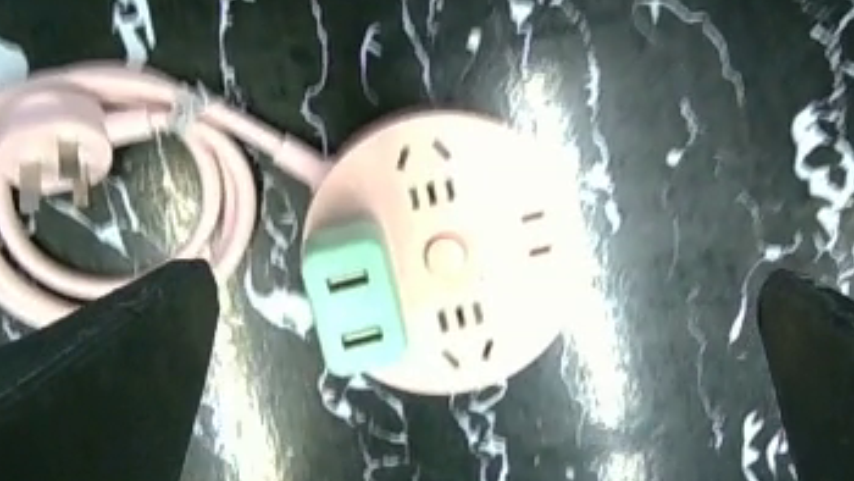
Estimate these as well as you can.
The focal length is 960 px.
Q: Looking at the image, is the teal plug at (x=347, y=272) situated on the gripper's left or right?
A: Left
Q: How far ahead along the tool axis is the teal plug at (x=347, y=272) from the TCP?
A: 7.9 centimeters
